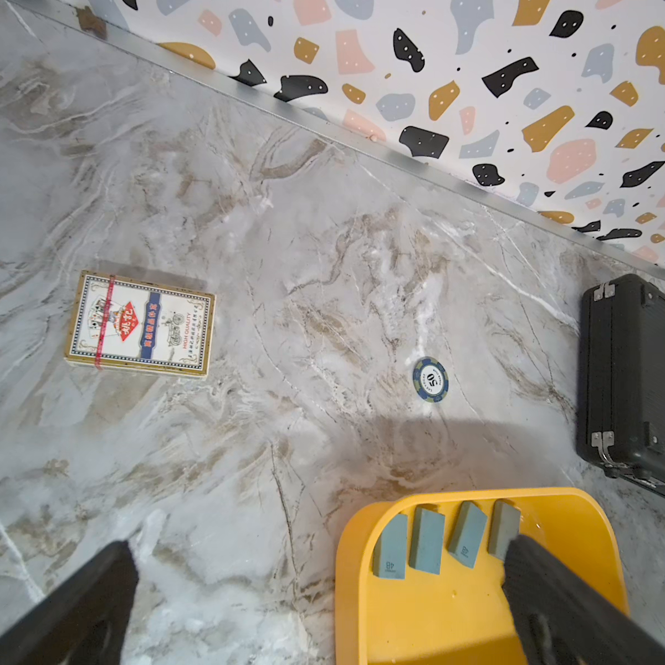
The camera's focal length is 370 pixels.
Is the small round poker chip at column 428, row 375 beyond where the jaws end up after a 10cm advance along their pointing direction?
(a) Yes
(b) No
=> (a) Yes
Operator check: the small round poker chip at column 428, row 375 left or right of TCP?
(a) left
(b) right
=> (b) right
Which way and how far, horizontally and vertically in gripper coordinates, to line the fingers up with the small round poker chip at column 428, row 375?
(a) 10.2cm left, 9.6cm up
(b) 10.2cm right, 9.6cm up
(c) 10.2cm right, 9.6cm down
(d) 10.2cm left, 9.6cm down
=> (c) 10.2cm right, 9.6cm down
